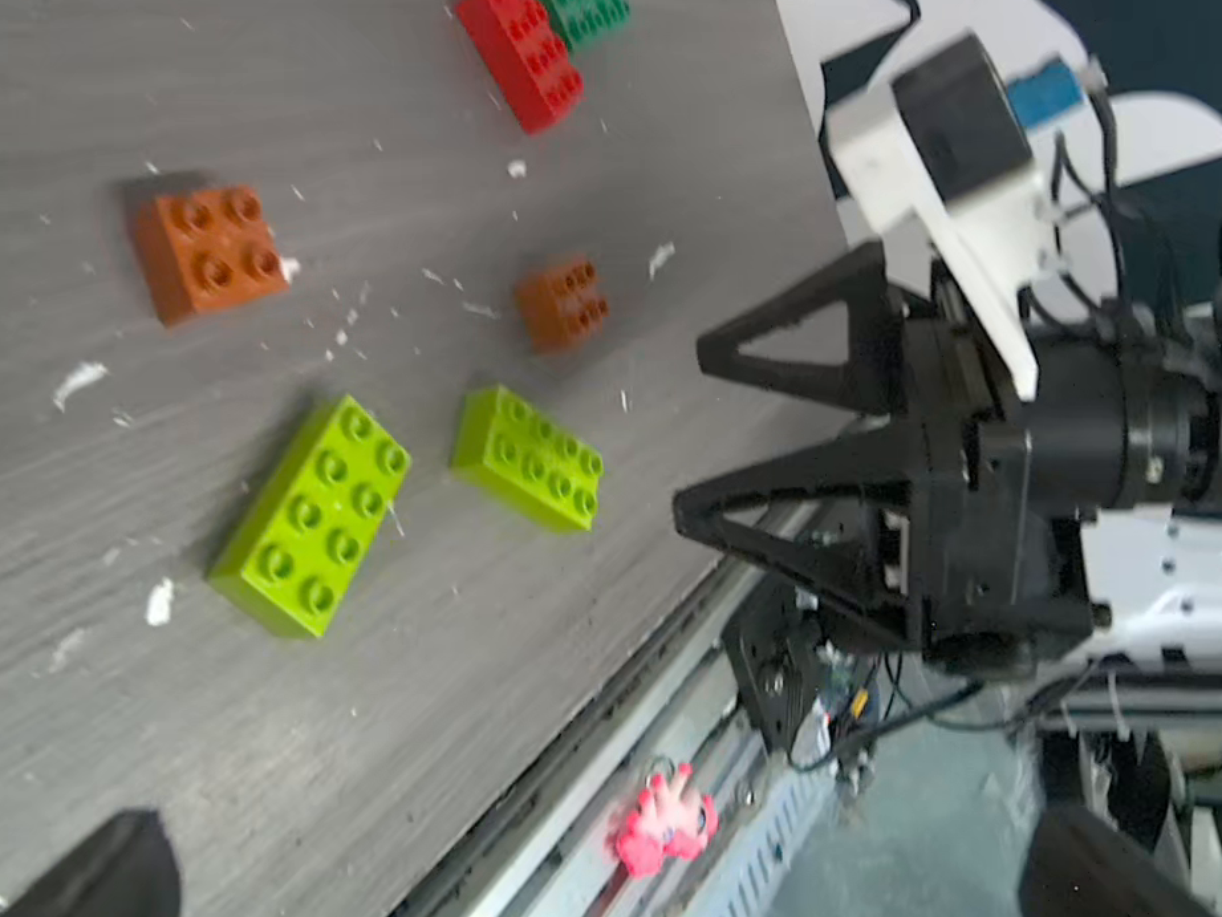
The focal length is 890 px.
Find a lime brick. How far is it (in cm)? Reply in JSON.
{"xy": [299, 548], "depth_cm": 26.2}
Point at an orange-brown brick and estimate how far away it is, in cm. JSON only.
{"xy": [202, 234], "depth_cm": 25.4}
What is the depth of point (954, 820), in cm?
63.6
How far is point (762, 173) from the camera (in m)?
0.620
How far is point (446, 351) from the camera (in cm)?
35.0
